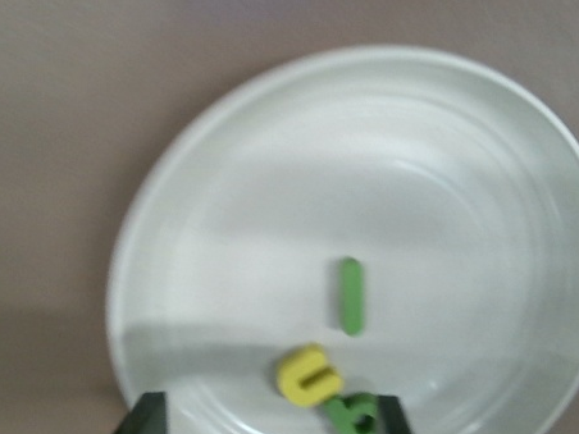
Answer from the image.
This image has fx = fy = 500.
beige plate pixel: 278,183
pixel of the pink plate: Not found
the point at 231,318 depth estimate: 8 inches
